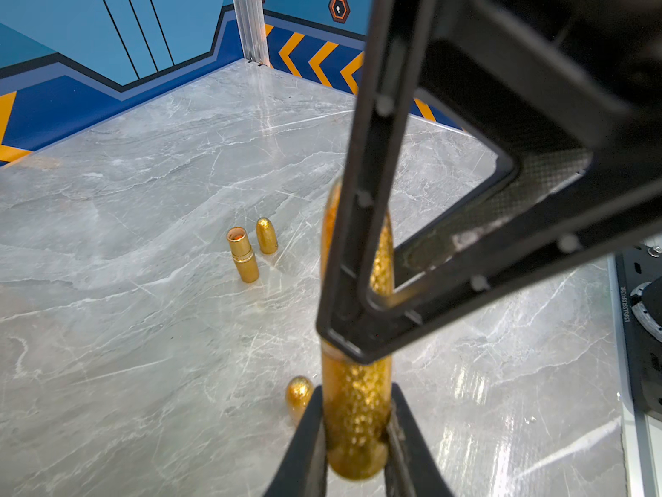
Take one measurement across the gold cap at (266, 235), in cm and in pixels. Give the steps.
Real size ≈ 3.9 cm
Endpoints: (262, 217), (270, 254)
Size in pixels = √((270 - 262)² + (254 - 217)²) = 38 px
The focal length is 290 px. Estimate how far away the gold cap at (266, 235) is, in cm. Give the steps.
Distance from the camera = focal length · real size / size in pixels = 290 · 3.9 / 38 = 29.8 cm
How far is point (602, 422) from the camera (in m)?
0.233
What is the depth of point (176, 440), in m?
0.203
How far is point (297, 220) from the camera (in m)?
0.343
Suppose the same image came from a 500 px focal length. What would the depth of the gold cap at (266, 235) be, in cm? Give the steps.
Distance from the camera = focal length · real size / size in pixels = 500 · 3.9 / 38 = 51.3 cm
